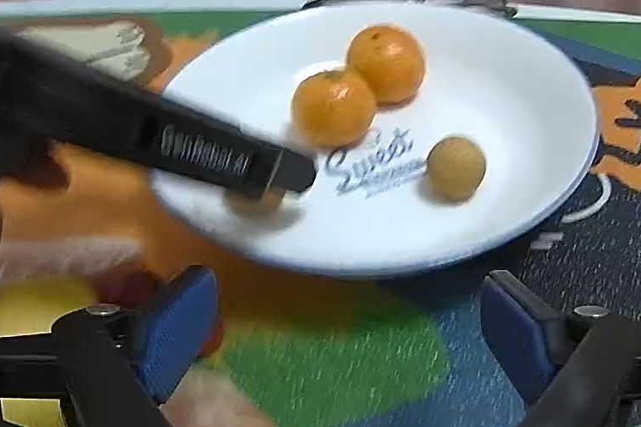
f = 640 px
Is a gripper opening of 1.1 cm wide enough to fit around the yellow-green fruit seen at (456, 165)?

Nope.

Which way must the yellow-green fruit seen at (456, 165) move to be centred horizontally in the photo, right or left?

Left.

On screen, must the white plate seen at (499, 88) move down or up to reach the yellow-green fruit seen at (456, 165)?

Down.

